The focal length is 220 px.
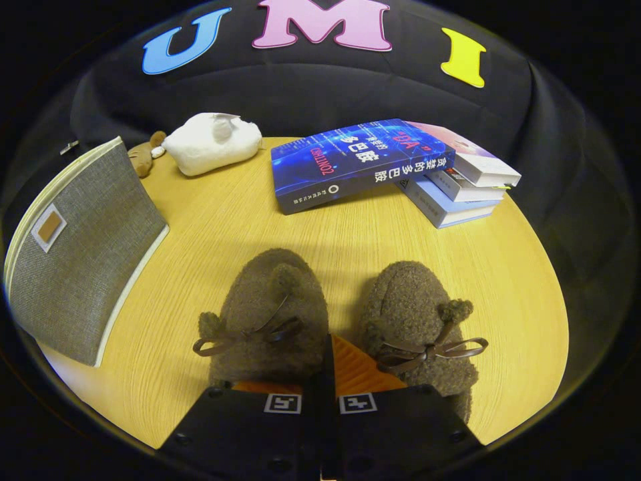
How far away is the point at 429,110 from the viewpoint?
0.467m

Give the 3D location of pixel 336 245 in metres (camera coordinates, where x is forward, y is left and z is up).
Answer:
(0.256, -0.018, -0.007)

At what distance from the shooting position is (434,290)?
144 mm

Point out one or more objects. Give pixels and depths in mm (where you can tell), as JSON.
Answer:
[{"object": "grey fabric storage box", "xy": [81, 260]}, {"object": "round wooden table", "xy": [222, 220], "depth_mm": 283}, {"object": "white plush toy", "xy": [211, 141], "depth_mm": 309}]

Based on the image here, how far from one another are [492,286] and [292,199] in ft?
0.960

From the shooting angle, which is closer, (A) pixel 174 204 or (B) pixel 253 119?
(A) pixel 174 204

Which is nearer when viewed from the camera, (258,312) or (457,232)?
(258,312)

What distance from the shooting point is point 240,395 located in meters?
0.061

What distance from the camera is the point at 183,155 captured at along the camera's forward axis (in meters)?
0.302

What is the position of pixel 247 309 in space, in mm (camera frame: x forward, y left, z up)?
(120, 44, -47)

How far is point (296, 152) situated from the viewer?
33.0 cm

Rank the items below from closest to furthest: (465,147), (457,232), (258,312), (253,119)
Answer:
(258,312)
(457,232)
(465,147)
(253,119)

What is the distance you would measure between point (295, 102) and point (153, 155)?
43.7 cm

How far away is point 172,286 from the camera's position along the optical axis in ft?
0.680

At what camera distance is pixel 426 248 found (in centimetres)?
25.5

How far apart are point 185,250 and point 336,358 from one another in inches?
9.37

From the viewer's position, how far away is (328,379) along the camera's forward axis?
8.4 centimetres

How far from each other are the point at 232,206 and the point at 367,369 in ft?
0.967
